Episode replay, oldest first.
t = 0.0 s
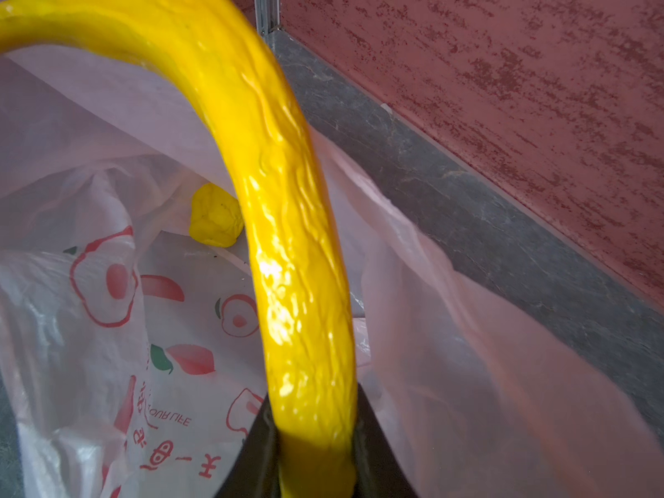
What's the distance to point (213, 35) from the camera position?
6.2 cm

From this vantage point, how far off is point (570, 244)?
42.9 cm

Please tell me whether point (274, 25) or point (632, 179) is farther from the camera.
point (274, 25)

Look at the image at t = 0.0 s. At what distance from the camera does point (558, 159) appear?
39.2 cm

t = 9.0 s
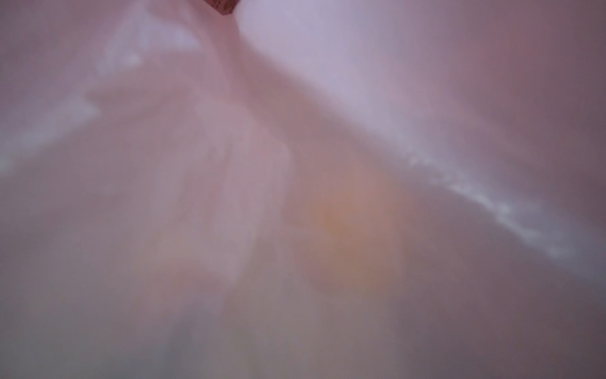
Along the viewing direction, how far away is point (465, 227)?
10.1 cm

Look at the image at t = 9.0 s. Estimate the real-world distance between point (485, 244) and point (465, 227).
1.0 cm

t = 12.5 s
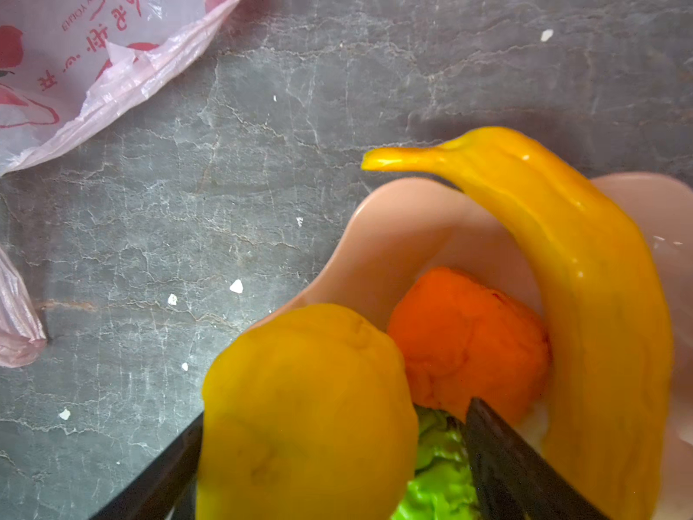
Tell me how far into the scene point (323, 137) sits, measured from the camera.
18.7 cm

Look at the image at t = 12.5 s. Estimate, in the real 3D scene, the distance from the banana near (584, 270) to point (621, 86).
13.6 cm

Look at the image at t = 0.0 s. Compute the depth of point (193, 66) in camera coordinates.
6.2 cm

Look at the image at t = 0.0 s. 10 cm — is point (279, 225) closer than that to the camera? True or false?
true

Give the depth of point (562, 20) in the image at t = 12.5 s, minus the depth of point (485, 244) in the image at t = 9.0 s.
7.3 cm

